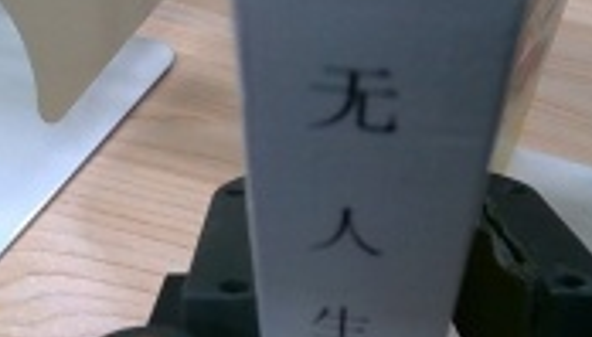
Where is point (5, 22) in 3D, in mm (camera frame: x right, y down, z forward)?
(-105, -53, 270)

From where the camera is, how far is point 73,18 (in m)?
0.214

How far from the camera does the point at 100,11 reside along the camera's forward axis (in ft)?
0.734

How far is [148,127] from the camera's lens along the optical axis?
0.765 ft

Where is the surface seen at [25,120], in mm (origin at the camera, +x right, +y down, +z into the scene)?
(-85, -15, 234)

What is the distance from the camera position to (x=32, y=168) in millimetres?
220

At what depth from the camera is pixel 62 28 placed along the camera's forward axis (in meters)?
0.212

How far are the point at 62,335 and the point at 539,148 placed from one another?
0.146 m

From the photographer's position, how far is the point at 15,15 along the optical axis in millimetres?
192

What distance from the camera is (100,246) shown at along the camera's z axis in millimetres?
201

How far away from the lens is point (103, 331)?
182mm

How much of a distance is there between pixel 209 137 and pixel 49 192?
0.050 meters

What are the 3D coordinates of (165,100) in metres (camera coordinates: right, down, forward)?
(-0.042, -0.022, 0.242)

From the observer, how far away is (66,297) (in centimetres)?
19.0
